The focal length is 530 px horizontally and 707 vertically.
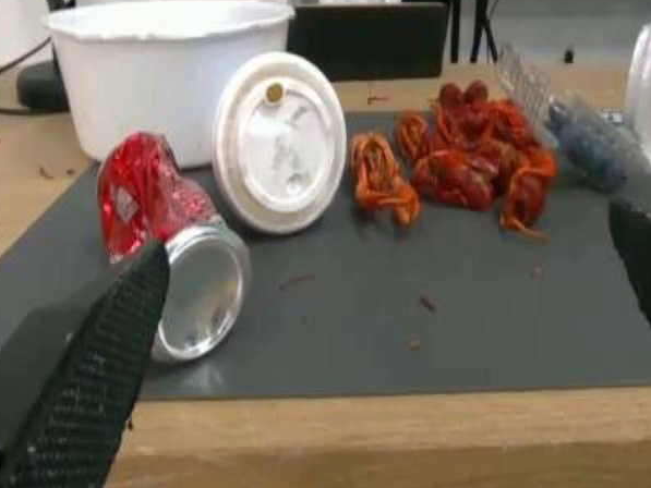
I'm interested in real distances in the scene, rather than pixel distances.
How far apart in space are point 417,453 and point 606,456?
7.9 centimetres

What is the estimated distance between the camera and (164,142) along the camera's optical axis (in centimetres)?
32.0

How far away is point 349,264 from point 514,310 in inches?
3.93

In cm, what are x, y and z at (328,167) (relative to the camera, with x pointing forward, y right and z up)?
(35.2, 0.2, 3.9)

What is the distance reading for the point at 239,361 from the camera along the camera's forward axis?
26.2 centimetres

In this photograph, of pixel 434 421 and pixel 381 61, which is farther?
pixel 381 61

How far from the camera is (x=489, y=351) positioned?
264 millimetres

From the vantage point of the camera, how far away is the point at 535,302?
0.971 ft

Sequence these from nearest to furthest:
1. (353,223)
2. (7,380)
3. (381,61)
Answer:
(7,380) < (353,223) < (381,61)

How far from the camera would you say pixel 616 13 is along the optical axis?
8.867ft

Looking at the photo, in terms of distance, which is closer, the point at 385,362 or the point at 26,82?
the point at 385,362

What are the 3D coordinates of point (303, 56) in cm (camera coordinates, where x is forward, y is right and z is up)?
(70.6, -2.9, 19.0)

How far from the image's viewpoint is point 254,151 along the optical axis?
337mm

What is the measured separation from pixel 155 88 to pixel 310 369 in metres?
0.245

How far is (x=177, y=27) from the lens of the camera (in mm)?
592

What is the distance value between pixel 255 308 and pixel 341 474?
9.7cm

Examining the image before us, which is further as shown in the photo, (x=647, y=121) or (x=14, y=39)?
(x=14, y=39)

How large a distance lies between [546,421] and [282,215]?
186 mm

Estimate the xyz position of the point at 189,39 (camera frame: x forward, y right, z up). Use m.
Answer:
(0.403, -0.104, 0.118)

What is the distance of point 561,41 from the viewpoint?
9.032 ft

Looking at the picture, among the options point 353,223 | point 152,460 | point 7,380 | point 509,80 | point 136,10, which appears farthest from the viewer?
point 136,10

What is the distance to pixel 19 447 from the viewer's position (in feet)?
0.230

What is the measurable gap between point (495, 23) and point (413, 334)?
2.723m
